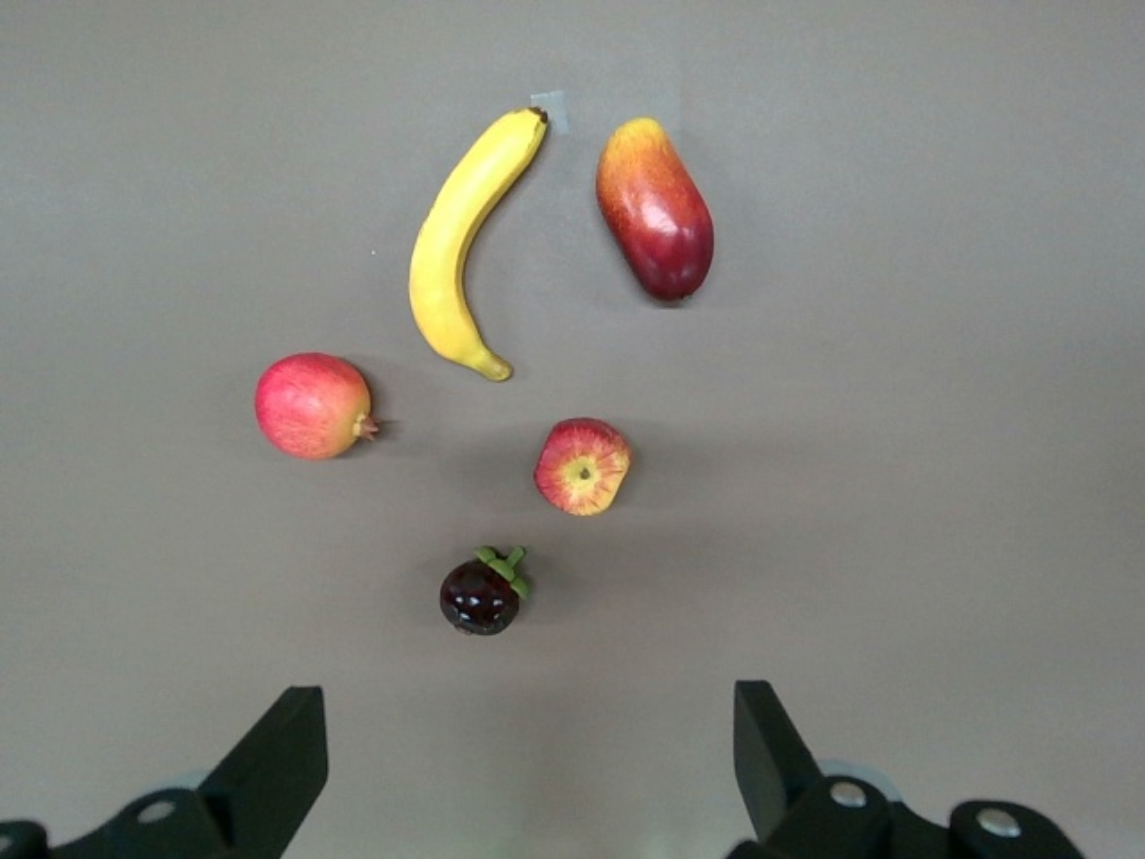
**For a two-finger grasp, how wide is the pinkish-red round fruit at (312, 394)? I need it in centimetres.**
My estimate is 7.7 cm.

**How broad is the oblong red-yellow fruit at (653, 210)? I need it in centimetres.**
I'd say 6.1 cm.

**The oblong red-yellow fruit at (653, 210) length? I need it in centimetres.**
Probably 11.5 cm.

